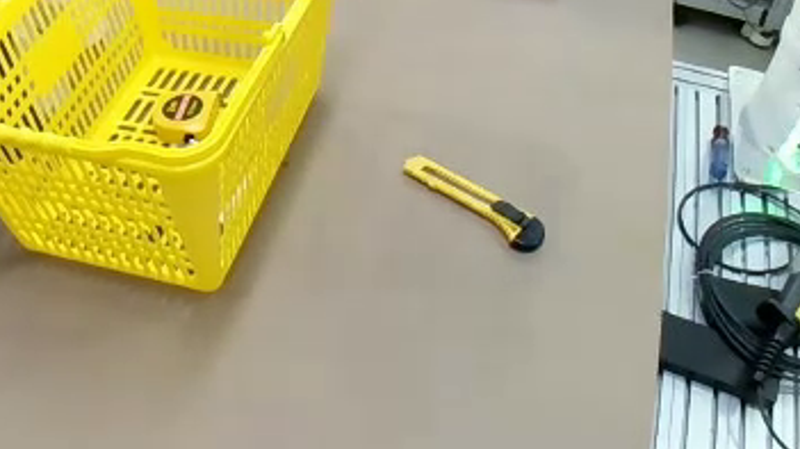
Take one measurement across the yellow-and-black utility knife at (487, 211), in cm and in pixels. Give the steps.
Physical size ≈ 14.3 cm
Endpoints: (404, 165), (541, 242)
Size in the image = √((541 − 404)² + (242 − 165)²) = 157 px
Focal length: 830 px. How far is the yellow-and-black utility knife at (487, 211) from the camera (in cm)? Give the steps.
Distance = focal length × physical size ÷ size in the image = 830 × 14.3 ÷ 157 = 75.6 cm
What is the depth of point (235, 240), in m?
0.644
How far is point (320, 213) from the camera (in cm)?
71.0
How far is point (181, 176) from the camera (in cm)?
49.4
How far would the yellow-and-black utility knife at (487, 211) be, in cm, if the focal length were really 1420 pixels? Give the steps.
Distance = focal length × physical size ÷ size in the image = 1420 × 14.3 ÷ 157 = 129.3 cm
